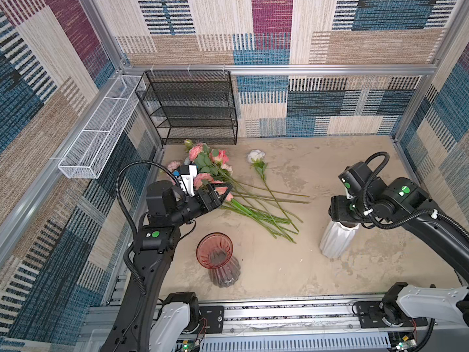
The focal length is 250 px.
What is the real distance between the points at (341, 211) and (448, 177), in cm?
57.8
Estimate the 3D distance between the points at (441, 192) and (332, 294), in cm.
59.2
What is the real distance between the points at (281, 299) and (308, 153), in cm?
62.7
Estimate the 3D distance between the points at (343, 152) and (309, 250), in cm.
52.4
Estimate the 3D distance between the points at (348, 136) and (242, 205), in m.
0.668
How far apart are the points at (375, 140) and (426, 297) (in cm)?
81.6
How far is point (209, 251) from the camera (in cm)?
71.7
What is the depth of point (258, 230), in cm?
92.5
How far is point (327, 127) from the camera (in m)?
1.250
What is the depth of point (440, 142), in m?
0.974
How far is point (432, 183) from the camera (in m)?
1.033
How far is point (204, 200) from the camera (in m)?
0.638
